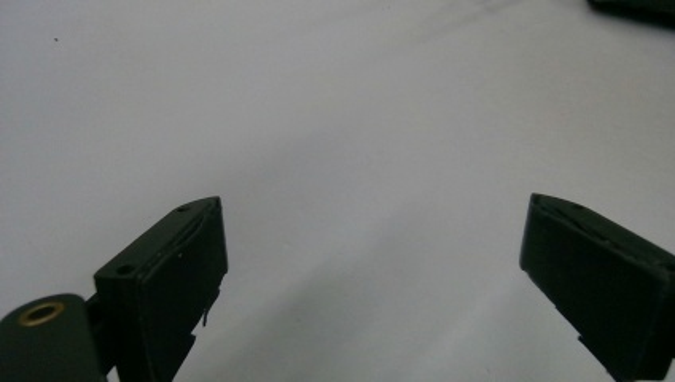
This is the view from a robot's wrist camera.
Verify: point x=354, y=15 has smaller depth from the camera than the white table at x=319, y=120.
No
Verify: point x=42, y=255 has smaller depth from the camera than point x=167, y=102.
Yes
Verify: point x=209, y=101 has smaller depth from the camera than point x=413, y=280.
No
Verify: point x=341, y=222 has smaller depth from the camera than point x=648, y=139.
Yes
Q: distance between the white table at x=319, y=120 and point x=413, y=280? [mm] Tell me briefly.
Looks like 104 millimeters.
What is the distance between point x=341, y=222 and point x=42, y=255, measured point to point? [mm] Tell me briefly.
roughly 124 millimeters
